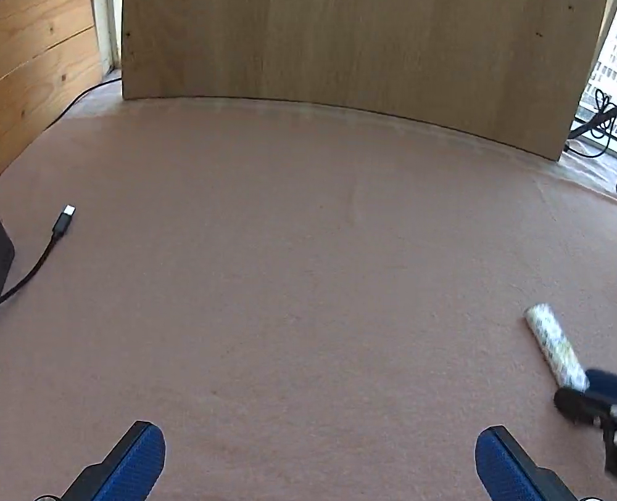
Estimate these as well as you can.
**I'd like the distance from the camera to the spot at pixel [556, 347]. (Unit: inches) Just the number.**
7.7

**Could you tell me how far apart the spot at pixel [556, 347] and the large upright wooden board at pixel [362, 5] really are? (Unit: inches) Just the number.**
14.4

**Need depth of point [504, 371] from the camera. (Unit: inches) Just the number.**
7.6

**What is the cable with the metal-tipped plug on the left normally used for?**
Charging or connecting devices

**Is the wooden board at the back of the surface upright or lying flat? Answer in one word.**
Upright

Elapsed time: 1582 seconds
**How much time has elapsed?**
The elapsed time is 1582 seconds.

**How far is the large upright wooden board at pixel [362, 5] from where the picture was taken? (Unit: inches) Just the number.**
13.4

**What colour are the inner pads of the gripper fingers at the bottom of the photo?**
The inner pads are blue.

